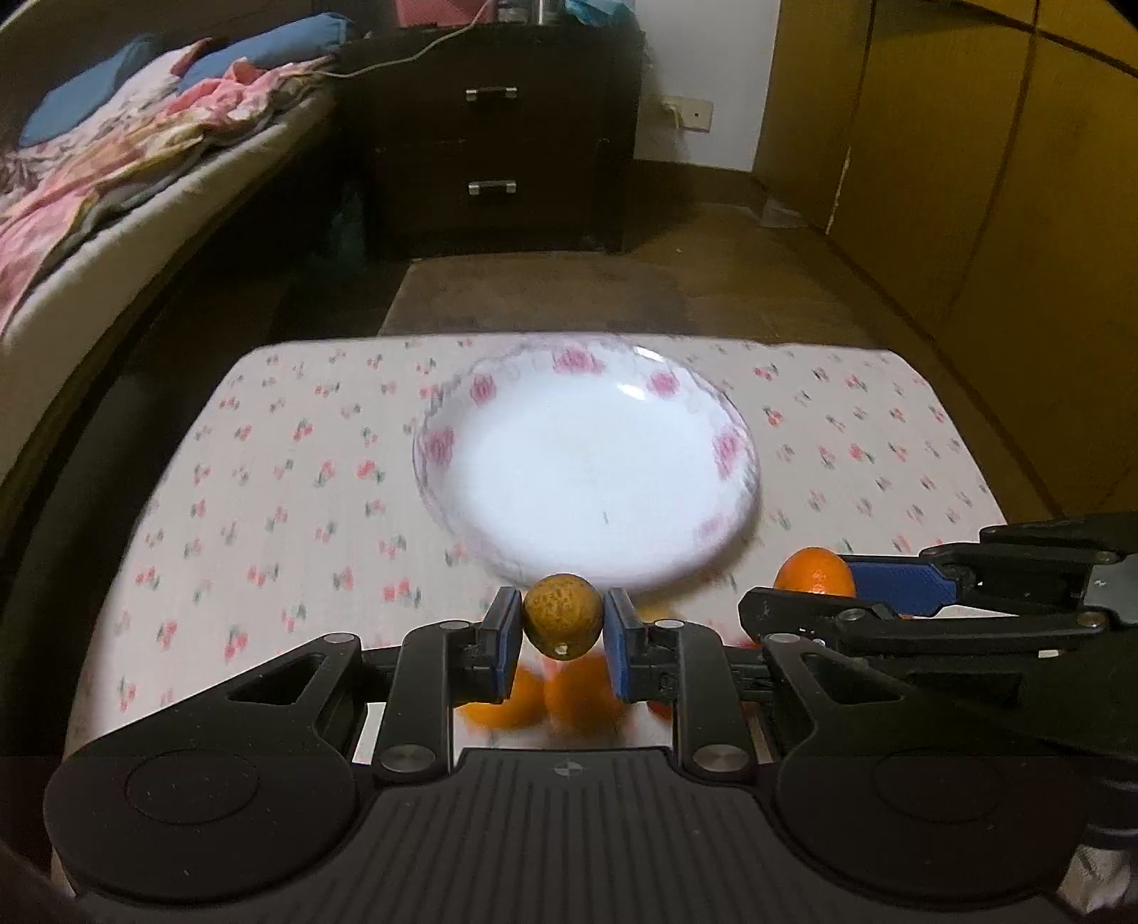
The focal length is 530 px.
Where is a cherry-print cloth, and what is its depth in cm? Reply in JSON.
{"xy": [286, 524], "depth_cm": 27.7}
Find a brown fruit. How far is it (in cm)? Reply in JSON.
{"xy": [562, 604], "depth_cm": 14.7}
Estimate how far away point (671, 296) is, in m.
0.488
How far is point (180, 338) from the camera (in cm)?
37.2
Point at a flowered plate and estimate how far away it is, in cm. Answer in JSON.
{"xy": [594, 460], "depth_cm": 31.5}
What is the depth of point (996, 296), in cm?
58.3
